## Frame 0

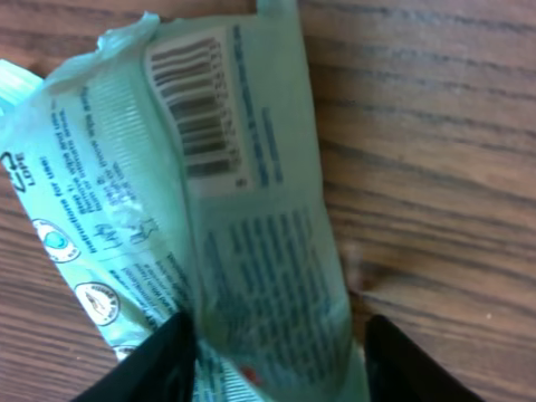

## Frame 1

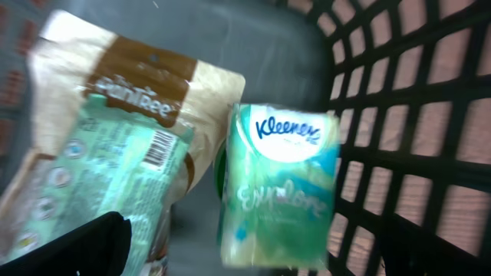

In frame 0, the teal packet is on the left.
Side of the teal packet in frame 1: left.
